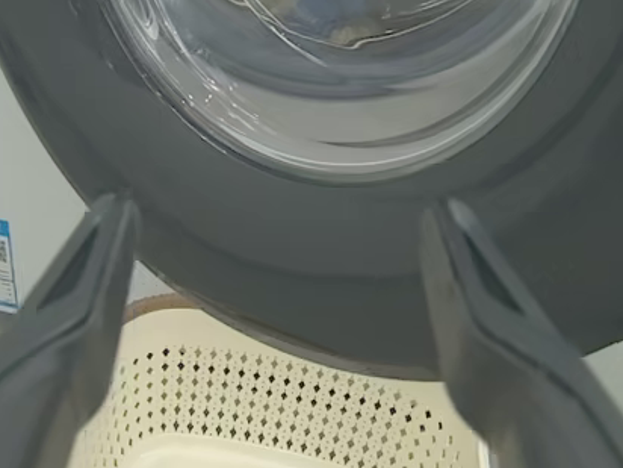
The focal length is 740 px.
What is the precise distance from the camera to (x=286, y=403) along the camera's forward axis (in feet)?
2.068

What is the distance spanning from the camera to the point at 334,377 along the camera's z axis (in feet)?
2.006

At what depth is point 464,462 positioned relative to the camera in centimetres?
53.9

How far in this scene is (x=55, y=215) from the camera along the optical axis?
606mm

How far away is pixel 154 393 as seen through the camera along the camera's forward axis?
61.8 centimetres

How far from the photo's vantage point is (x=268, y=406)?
2.083 ft

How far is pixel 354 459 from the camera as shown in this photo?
0.640 meters

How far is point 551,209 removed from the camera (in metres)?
0.322

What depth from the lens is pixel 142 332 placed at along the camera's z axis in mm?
579
